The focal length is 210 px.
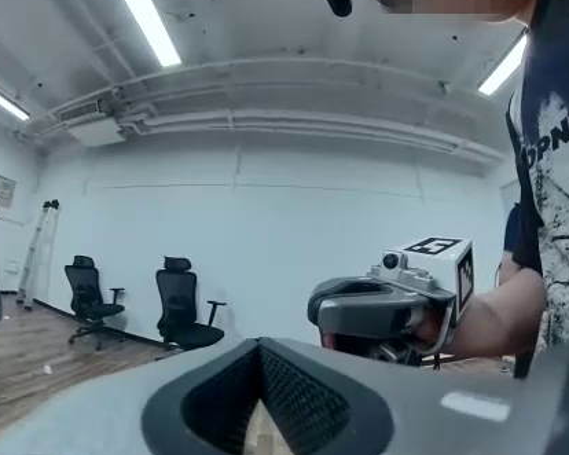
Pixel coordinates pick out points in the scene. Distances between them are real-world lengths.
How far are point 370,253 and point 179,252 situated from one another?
215.0cm

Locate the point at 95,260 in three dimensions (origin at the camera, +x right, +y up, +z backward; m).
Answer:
(-2.527, -0.428, -2.075)

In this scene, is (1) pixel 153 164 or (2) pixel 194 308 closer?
(2) pixel 194 308

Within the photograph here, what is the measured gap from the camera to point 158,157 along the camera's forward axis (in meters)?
2.443

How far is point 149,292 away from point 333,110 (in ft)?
10.553

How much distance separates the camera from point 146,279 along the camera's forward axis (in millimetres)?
2076

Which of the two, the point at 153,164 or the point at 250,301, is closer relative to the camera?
the point at 250,301

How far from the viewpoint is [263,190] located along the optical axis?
7.762 feet

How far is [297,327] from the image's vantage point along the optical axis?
6.639ft

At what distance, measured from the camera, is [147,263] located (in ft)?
6.963

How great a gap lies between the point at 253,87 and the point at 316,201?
1571 mm

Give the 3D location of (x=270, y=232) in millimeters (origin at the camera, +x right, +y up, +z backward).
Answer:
(-155, -59, -2251)

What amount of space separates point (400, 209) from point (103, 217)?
151.89 inches

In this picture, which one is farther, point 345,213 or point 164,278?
point 345,213

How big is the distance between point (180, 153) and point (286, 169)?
4.680ft

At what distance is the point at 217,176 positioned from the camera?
239.6 centimetres

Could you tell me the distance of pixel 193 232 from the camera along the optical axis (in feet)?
7.301

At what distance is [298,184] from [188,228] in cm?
138.1

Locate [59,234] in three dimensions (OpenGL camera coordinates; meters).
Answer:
(-3.461, -0.062, -2.106)

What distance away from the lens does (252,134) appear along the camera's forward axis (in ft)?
8.360

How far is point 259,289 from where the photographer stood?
82.95 inches
